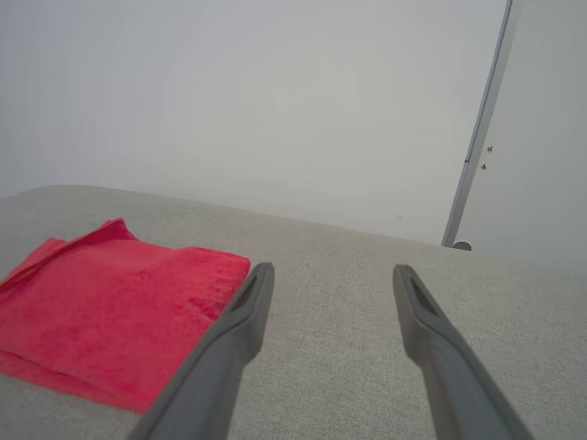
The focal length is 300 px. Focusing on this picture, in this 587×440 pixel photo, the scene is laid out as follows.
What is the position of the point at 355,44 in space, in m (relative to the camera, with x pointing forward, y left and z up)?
(0.491, -0.104, 0.295)

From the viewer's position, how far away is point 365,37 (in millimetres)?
481

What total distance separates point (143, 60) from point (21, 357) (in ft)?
1.887

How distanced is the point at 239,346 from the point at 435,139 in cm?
54.2

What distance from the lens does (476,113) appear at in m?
0.476

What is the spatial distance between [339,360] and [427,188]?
1.375 feet

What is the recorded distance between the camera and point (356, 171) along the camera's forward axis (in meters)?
0.586

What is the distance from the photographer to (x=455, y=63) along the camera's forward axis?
1.490ft

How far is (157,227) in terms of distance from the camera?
456mm

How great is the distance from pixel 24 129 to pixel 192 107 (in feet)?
1.567

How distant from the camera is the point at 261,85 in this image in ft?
1.883

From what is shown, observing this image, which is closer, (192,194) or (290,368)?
(290,368)

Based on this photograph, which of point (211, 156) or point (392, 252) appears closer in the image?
point (392, 252)

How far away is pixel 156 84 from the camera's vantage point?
64.1 centimetres

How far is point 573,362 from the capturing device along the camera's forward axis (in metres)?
0.241

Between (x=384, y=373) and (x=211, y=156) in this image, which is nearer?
(x=384, y=373)

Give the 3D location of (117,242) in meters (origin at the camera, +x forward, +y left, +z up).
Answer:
(0.349, 0.191, -0.025)

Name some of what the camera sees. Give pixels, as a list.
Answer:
- garment [98,305]
